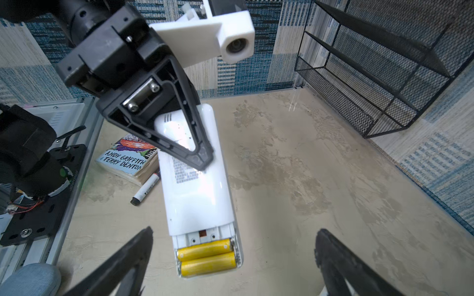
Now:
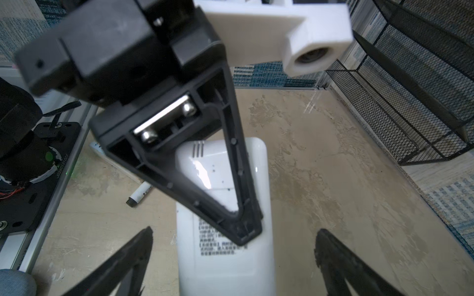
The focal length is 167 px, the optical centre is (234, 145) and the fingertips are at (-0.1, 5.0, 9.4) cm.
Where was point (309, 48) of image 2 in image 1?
[229, 40]
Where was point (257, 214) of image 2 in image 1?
[209, 149]
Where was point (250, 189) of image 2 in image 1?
[202, 134]
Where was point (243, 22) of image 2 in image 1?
[183, 32]
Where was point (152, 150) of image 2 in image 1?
[136, 116]
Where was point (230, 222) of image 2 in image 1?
[191, 155]
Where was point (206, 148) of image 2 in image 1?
[173, 115]
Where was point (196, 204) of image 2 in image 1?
[168, 147]
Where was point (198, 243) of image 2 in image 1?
[174, 176]
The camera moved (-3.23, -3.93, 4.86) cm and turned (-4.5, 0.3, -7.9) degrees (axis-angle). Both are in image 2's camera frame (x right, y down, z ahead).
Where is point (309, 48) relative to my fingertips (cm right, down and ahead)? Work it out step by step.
Same point in image 1: (229, 40)
Lens distortion: small
With the camera's turn undone = (229, 40) rotated by (4.5, -0.3, 7.9) degrees = (244, 21)
Parallax in x = 244 - 309 = -65 px
Pixels from centre = 244 - 234 = 10 px
Depth = (focal length * move right - pixels from centre * move ahead) / parallax = (167 * (-3.23) - 10 * 4.86) / (-65) = (-539.41 - 48.6) / (-65) = -588.01 / (-65) = 9.0 cm
Right of the camera ≈ 4.1 cm
Down from the camera ≈ -5.0 cm
From the fingertips = (right, down, depth) - fingertips = (4.1, -5.0, 9.0) - (-0.1, 5.0, 9.4) = (4.2, -10.0, -0.4) cm
Between the fingers? no
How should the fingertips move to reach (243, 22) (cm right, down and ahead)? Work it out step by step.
Same point in image 1: (183, 32)
Lens distortion: small
With the camera's turn undone = (183, 32) rotated by (4.5, -0.3, 7.9) degrees = (197, 5)
Parallax in x = 197 - 243 = -46 px
Pixels from centre = 197 - 234 = -37 px
Depth = (focal length * move right - pixels from centre * move ahead) / parallax = (167 * (-3.23) - (-37) * 4.86) / (-46) = (-539.41 - (-179.82)) / (-46) = -359.59 / (-46) = 7.8 cm
Right of the camera ≈ 0.4 cm
Down from the camera ≈ -5.4 cm
From the fingertips = (right, down, depth) - fingertips = (0.4, -5.4, 7.8) - (-0.1, 5.0, 9.4) = (0.5, -10.4, -1.6) cm
Between the fingers? no
